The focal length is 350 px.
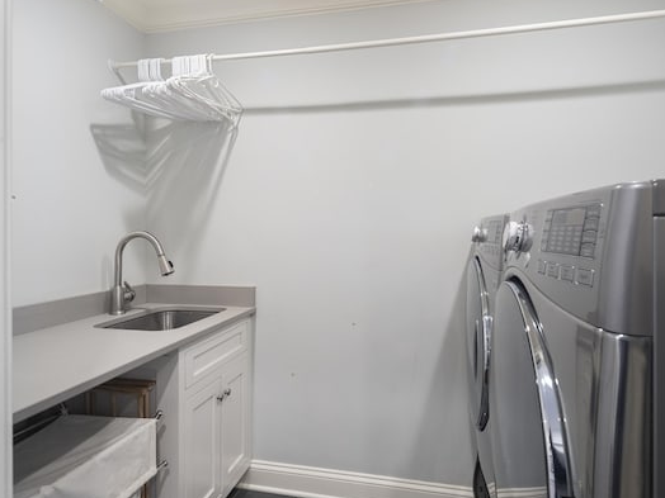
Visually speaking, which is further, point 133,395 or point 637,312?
point 133,395

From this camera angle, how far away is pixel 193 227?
201 cm

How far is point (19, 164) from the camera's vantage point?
1411 millimetres

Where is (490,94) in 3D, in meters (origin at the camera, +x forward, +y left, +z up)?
(1.68, -0.76, 0.74)

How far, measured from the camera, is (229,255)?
77.3 inches

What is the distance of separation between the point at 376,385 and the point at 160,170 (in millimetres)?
1710

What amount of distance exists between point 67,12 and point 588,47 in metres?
2.36

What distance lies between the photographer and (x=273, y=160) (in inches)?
75.1

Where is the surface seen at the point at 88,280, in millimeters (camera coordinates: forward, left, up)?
(1724, 1193, -157)

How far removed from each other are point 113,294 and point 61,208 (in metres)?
0.47

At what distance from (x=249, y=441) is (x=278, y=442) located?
16 centimetres

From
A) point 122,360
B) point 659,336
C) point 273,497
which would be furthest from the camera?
point 273,497

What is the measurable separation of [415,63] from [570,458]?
1790 mm

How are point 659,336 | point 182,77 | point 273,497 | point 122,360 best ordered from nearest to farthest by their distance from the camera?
1. point 659,336
2. point 122,360
3. point 182,77
4. point 273,497

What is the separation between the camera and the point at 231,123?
1.95m

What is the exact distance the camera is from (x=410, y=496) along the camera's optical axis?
1.70 metres

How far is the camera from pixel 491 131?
1678 millimetres

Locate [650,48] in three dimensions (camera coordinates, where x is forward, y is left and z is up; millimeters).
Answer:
(1545, -1411, 888)

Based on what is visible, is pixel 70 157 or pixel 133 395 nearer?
pixel 133 395

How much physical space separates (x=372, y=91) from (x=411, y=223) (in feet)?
2.30

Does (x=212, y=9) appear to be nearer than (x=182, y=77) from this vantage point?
No

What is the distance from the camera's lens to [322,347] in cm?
184

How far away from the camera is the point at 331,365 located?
1.83m
